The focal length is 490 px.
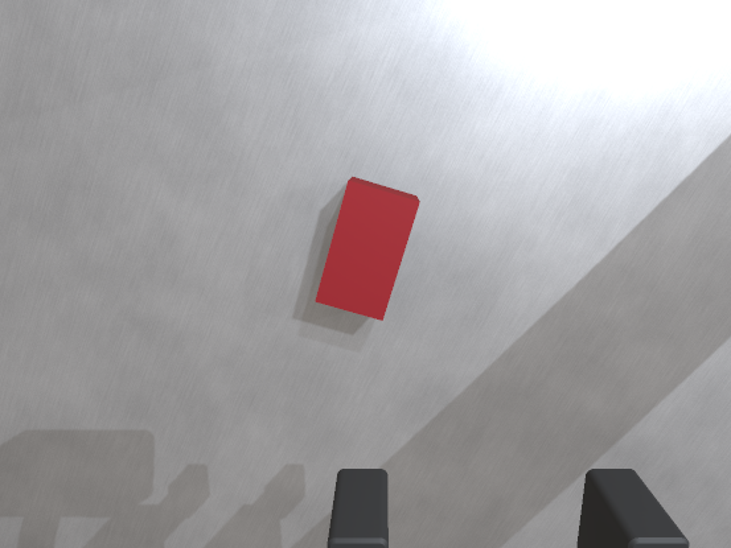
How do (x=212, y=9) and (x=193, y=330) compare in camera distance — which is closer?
(x=212, y=9)

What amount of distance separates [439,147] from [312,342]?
107mm

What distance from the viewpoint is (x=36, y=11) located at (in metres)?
0.201

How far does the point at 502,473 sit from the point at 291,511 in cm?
11.2

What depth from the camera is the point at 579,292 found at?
0.219 meters

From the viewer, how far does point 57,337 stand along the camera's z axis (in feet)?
0.780

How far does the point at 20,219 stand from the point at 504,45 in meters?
0.222

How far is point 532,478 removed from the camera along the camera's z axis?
245mm

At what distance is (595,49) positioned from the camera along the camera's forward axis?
19.3 cm

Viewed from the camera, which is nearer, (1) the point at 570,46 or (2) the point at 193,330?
(1) the point at 570,46

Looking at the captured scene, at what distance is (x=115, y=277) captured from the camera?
0.229m

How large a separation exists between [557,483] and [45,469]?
262mm

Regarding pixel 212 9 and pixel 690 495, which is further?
pixel 690 495

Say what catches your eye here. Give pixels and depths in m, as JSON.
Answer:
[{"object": "block", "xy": [366, 248], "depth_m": 0.195}]

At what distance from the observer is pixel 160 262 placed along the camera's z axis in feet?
0.740

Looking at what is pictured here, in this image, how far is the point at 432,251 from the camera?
218 millimetres

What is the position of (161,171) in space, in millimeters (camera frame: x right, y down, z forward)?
(-88, -45, 215)

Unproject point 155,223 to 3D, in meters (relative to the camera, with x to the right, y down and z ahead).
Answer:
(-0.093, -0.022, 0.221)
